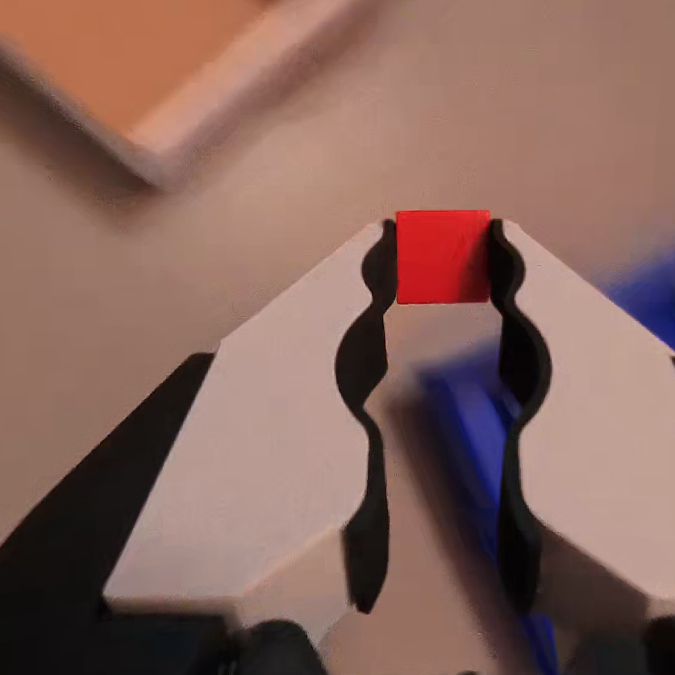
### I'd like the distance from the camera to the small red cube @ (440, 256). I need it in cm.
Around 13.1 cm

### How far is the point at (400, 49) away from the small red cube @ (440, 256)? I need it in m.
Around 0.189 m

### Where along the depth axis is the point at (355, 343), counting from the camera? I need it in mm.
Around 100 mm

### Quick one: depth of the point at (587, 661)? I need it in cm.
Around 5.7 cm

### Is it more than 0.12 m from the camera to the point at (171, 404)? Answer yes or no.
No

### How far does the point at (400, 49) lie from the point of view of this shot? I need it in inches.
Around 11.1 in

